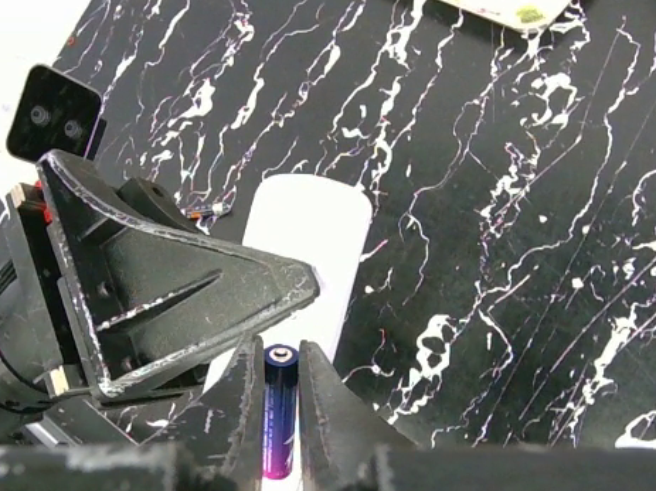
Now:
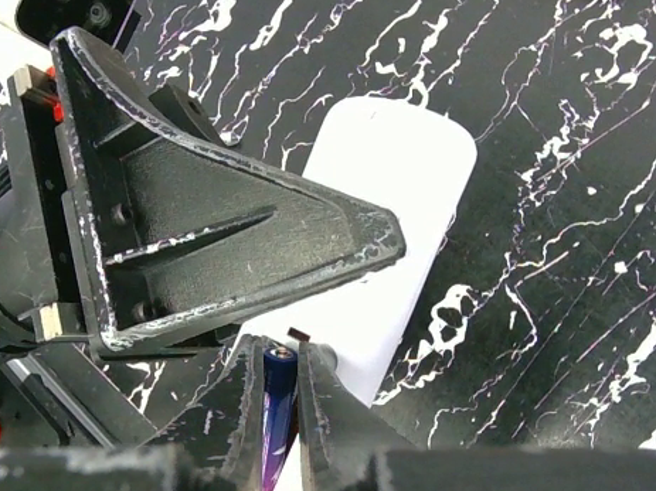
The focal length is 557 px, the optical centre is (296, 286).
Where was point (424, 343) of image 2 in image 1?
[413, 371]
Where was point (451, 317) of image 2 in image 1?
[435, 345]
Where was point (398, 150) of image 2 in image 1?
[345, 211]
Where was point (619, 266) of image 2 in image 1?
[576, 282]
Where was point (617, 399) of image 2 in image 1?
[590, 401]
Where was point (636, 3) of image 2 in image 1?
[558, 55]
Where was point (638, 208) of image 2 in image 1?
[585, 229]
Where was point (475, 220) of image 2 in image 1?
[445, 256]
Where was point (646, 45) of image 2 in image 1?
[572, 90]
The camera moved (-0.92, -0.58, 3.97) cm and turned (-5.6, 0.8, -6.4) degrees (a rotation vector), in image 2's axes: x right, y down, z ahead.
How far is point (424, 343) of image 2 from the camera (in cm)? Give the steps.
In image 1: (413, 371)
Lens distortion: small
With the camera's turn undone = (413, 371) rotated by (5.6, -0.8, 6.4) degrees = (397, 328)
Shift in x = 397 - 424 = -27 px
Pixels from centre = 397 - 296 = 101 px
Depth = (focal length · move right - pixels from centre · move ahead) / shift = (557 · (-0.92) - 101 · 3.97) / (-27) = (-512.44 - 400.97) / (-27) = -913.41 / (-27) = 33.8 cm
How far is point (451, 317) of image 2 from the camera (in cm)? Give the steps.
In image 1: (435, 345)
Lens distortion: small
With the camera's turn undone = (435, 345) rotated by (5.6, -0.8, 6.4) degrees = (422, 305)
Shift in x = 422 - 451 = -29 px
Pixels from centre = 422 - 296 = 126 px
Depth = (focal length · move right - pixels from centre · move ahead) / shift = (557 · (-0.92) - 126 · 3.97) / (-29) = (-512.44 - 500.22) / (-29) = -1012.66 / (-29) = 34.9 cm
